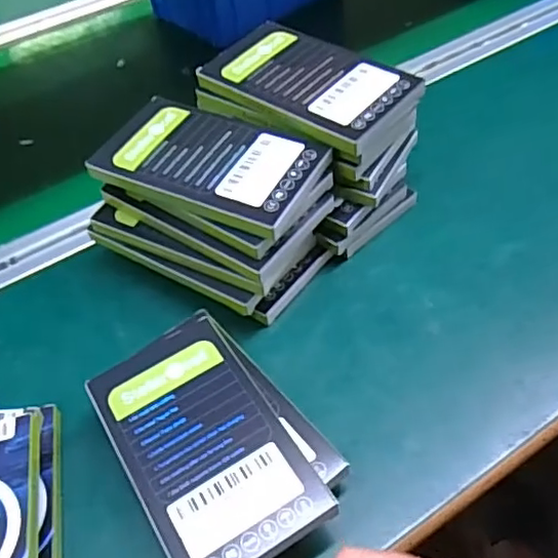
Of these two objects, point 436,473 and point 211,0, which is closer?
point 436,473

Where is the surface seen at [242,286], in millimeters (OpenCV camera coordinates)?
(-22, 5, 373)

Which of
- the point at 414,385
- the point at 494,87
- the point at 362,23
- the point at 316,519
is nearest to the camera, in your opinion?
the point at 316,519

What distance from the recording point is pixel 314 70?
413 millimetres

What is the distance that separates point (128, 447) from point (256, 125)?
211mm

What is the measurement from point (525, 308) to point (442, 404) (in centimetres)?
9.2

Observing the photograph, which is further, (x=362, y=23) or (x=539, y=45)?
(x=362, y=23)

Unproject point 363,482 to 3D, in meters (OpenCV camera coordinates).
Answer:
(0.046, 0.110, 0.330)

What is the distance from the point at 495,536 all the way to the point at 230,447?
0.856 m

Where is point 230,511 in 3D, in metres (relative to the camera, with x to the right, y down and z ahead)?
(-0.023, 0.109, 0.288)

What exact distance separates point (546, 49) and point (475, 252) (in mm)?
287

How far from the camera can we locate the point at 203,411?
32.3 centimetres

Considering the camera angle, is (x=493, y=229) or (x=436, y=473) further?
(x=493, y=229)

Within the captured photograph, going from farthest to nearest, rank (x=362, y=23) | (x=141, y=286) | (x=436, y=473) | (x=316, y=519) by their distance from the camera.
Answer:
(x=362, y=23), (x=141, y=286), (x=436, y=473), (x=316, y=519)

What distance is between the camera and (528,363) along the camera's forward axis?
1.209 ft

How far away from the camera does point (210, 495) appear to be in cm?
29.3

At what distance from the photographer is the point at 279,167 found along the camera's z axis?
1.217ft

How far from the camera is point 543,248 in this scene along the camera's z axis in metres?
0.423

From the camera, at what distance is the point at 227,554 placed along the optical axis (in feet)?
0.903

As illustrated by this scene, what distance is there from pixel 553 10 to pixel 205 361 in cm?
53.8

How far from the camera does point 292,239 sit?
379mm

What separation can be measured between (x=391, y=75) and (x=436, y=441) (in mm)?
230

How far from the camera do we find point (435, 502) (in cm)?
31.9
